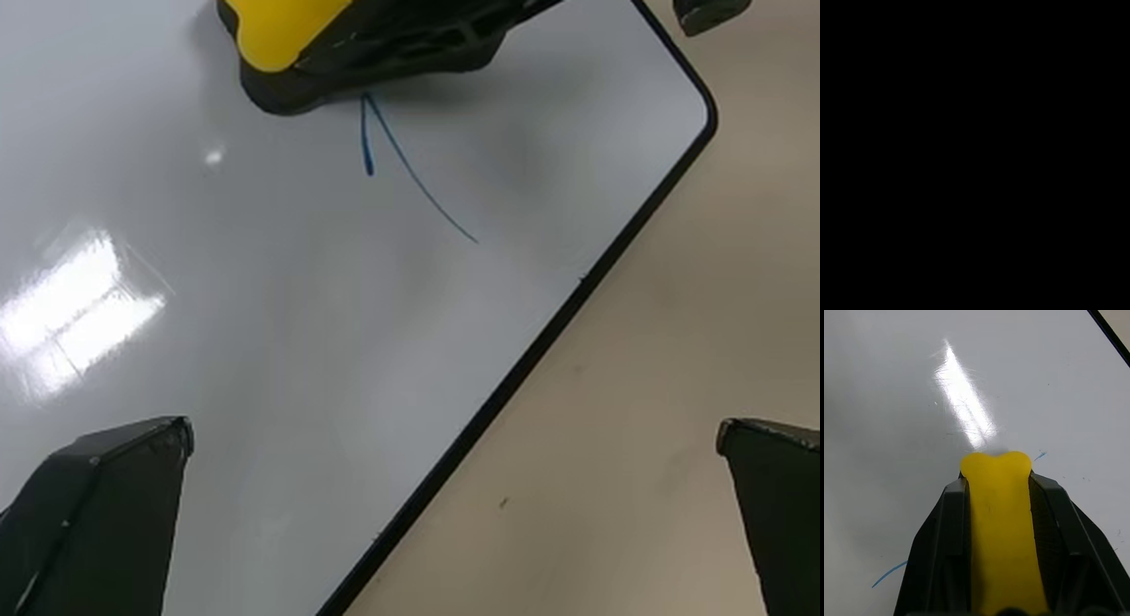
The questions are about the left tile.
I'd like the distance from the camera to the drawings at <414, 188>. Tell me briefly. Estimated at 8.2 inches.
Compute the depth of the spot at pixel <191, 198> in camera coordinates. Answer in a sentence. I'd estimate 7.1 inches.
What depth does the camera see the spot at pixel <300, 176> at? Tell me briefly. 7.7 inches, roughly.
